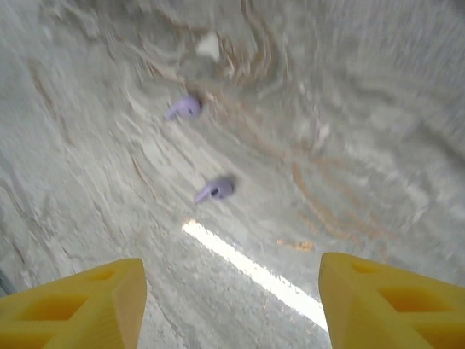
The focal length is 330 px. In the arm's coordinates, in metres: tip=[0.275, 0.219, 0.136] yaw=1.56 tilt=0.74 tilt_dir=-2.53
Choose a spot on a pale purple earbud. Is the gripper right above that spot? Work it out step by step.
Pale purple earbud: at (188, 107)
Going straight down, the gripper lands at: (326, 226)
Offset right in the image ≈ -0.089 m
Offset up in the image ≈ 0.082 m
Image right, in the arm's axes = (cos(yaw), sin(yaw)) = (cos(1.56), sin(1.56)) = (0.011, 1.000)
Image up, in the arm's axes = (-sin(yaw), cos(yaw)) = (-1.000, 0.011)
Move = offset right × image right + offset up × image up = -0.089 × (0.011, 1.000) + 0.082 × (-1.000, 0.011) = (-0.083, -0.088) m
New position = tip + move = (0.275, 0.219) + (-0.083, -0.088) = (0.192, 0.131) m
Distance to move = √((-0.083)² + (-0.088)²) = 0.121 m
Lined up (within 0.02 m)? 0.121 ≥ 0.02, so no
